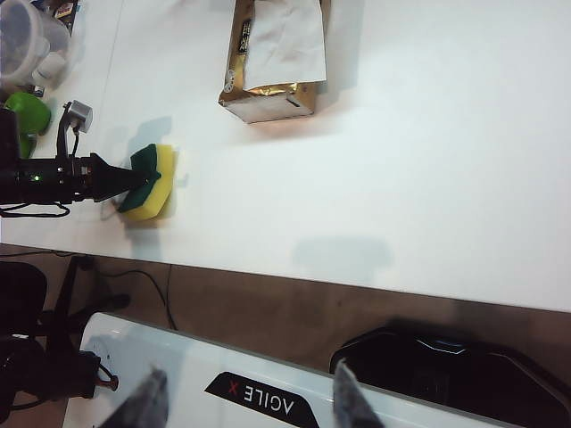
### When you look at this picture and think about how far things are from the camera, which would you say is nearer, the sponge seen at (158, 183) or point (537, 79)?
Point (537, 79) is in front.

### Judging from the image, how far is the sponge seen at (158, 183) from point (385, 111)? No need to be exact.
That's roughly 32 cm.

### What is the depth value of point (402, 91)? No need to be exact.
About 38 cm from the camera.

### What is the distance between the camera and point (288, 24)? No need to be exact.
About 40 cm.

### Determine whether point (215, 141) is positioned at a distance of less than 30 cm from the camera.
no

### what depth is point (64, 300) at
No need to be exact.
It's roughly 191 cm from the lens.

